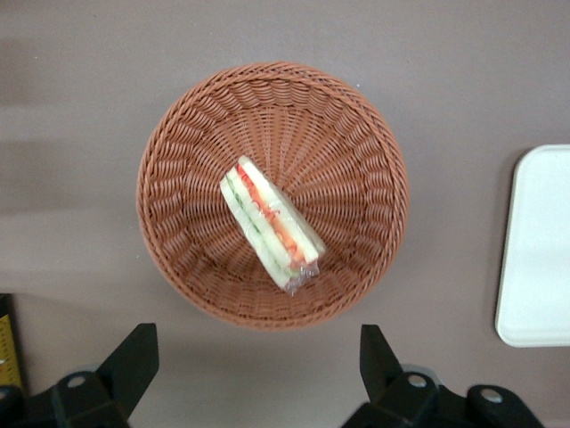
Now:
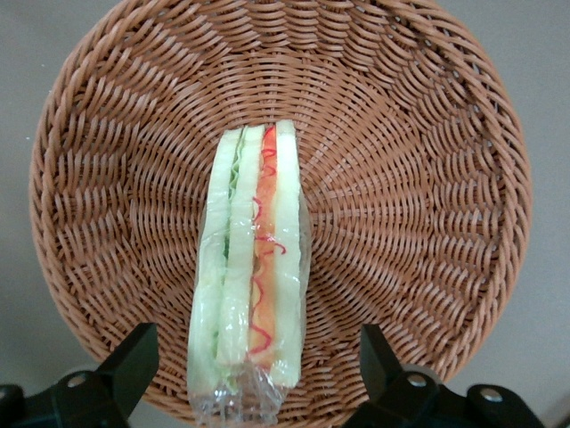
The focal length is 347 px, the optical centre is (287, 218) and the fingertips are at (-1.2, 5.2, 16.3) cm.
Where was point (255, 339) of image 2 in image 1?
[290, 251]
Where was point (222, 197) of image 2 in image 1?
[239, 211]
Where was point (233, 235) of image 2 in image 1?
[255, 221]
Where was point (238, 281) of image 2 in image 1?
[269, 235]
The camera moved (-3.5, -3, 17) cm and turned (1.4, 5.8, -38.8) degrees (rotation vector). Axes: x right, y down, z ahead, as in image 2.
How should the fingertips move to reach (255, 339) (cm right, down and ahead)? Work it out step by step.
Same point in image 1: (290, 251)
Lens distortion: small
Corrected for the turn = (290, 251) rotated by (-1.4, -5.8, 38.8) degrees = (233, 242)
Parallax in y = 242 - 339 = -97 px
Pixels from centre = 242 - 218 = 24 px
Depth = (focal length * move down - pixels from centre * move ahead) / parallax = (347 * (-3) - 24 * 17) / (-97) = (-1041 - 408) / (-97) = -1449 / (-97) = 14.9 cm
Right of the camera = (x - centre x) * depth / focal length = (255 - 287) * 14.9 / 347 = -1.4 cm
Down from the camera = (y - centre y) * depth / focal length = (339 - 218) * 14.9 / 347 = 5.2 cm
Offset = (right, down, depth) - fingertips = (-1.4, 5.2, 14.9) - (-1.2, 5.2, 16.3) = (-0.2, 0.0, -1.4) cm
Would closing now pinch that exact spot? yes
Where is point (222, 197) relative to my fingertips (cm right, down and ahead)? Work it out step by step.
Same point in image 1: (239, 211)
Lens distortion: small
Corrected for the turn = (239, 211) rotated by (-1.4, -5.8, 38.8) degrees = (218, 178)
Parallax in y = 178 - 197 = -19 px
Pixels from centre = 178 - 218 = -40 px
Depth = (focal length * move down - pixels from centre * move ahead) / parallax = (347 * (-3) - (-40) * 17) / (-19) = (-1041 - (-680)) / (-19) = -361 / (-19) = 19.0 cm
Right of the camera = (x - centre x) * depth / focal length = (222 - 287) * 19.0 / 347 = -3.6 cm
Down from the camera = (y - centre y) * depth / focal length = (197 - 218) * 19.0 / 347 = -1.1 cm
Offset = (right, down, depth) - fingertips = (-3.6, -1.1, 19.0) - (-1.2, 5.2, 16.3) = (-2.4, -6.3, 2.7) cm
Would closing now pinch that exact spot? no
